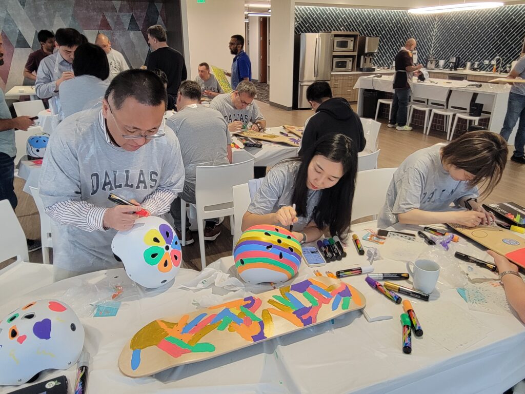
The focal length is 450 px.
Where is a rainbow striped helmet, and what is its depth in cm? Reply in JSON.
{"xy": [267, 255], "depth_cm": 131.2}
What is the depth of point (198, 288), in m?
1.354
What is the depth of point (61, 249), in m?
1.477
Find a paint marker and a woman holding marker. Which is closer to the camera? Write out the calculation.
Paint marker: at (406, 291), depth ≈ 133.1 cm
Woman holding marker: at (446, 181), depth ≈ 181.1 cm
Comparison: 133.1 < 181.1
Answer: paint marker
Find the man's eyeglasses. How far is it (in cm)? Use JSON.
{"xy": [139, 135], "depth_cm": 131.0}
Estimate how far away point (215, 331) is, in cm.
113.9
